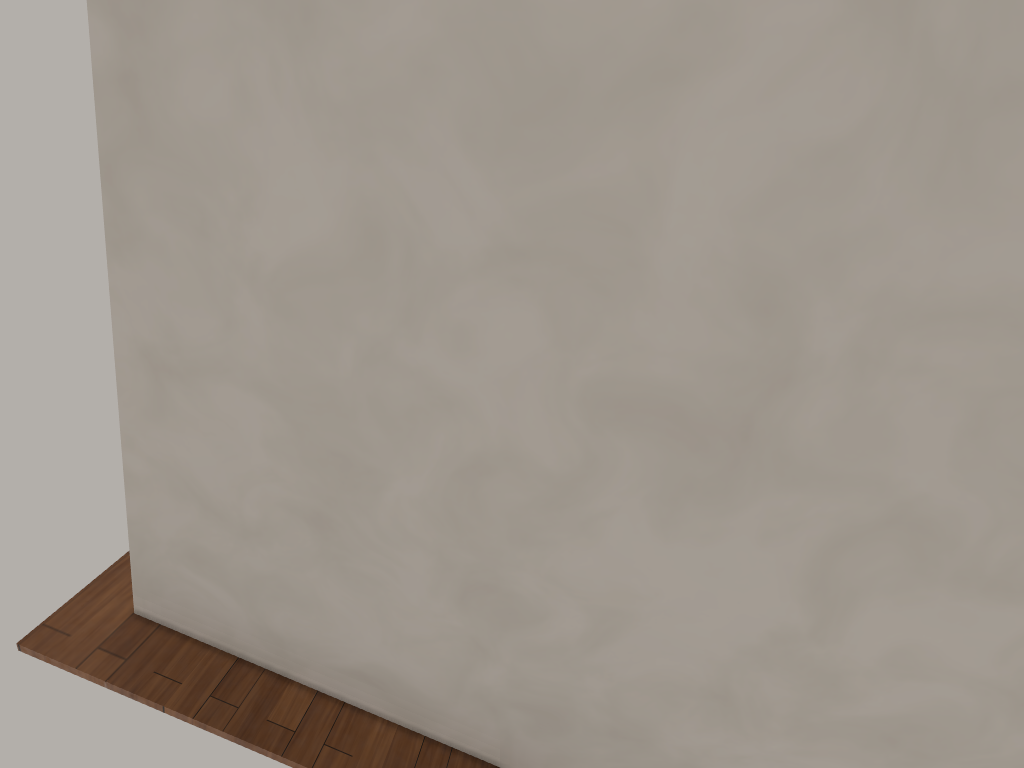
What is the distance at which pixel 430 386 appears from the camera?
1.401 metres

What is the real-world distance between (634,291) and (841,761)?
1.862 meters

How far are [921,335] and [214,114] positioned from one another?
171.9cm

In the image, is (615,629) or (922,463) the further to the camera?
(615,629)

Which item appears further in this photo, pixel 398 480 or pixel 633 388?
pixel 398 480

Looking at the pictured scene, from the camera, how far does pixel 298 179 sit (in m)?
1.218

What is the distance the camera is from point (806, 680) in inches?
62.98

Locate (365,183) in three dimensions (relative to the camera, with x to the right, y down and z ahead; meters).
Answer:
(-0.354, -0.485, 1.189)

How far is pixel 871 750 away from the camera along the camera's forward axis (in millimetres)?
1679

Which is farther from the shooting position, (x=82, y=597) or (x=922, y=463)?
(x=82, y=597)

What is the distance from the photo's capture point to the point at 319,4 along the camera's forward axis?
104.5cm

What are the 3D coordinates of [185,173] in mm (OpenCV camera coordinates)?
(-843, -544, 1270)

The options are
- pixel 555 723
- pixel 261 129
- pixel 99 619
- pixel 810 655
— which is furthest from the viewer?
pixel 99 619

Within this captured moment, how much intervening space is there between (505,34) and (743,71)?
1.563ft

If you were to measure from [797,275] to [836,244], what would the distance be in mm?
92

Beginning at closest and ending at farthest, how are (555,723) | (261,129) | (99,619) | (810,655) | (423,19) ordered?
1. (423,19)
2. (261,129)
3. (810,655)
4. (555,723)
5. (99,619)

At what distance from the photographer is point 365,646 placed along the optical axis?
1.995m

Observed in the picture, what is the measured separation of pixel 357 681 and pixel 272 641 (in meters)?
0.403

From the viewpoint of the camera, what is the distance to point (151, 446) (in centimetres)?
173.7

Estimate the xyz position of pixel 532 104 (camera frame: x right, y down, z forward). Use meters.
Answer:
(0.044, -0.595, 1.047)

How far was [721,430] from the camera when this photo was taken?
128.2 centimetres

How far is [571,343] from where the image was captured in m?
1.261

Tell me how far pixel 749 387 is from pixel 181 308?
1.601 meters
